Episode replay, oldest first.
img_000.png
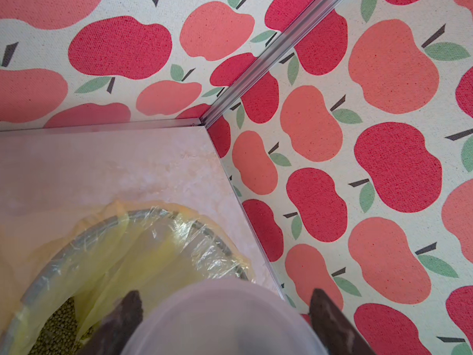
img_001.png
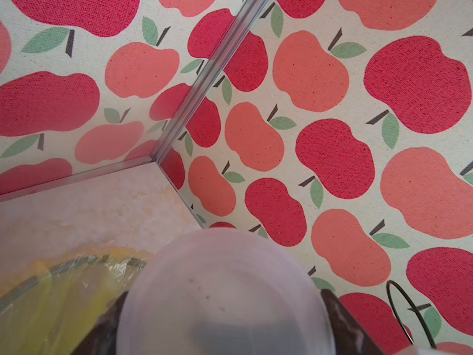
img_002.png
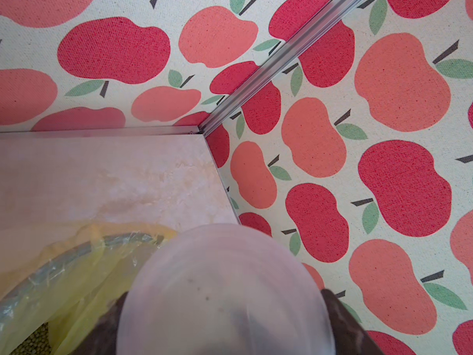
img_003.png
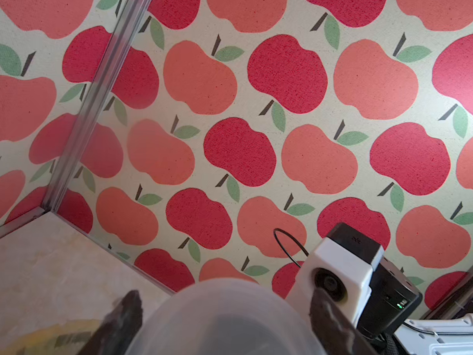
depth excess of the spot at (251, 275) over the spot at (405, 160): 117mm
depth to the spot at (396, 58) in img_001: 512mm
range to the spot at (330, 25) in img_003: 554mm
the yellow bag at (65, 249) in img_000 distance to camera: 196mm
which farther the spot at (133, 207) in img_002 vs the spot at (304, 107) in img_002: The spot at (304, 107) in img_002
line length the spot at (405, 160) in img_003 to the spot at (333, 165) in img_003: 162mm
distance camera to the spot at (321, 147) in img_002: 635mm
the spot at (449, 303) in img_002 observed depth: 538mm
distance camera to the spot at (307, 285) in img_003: 161mm
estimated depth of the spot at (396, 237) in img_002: 572mm
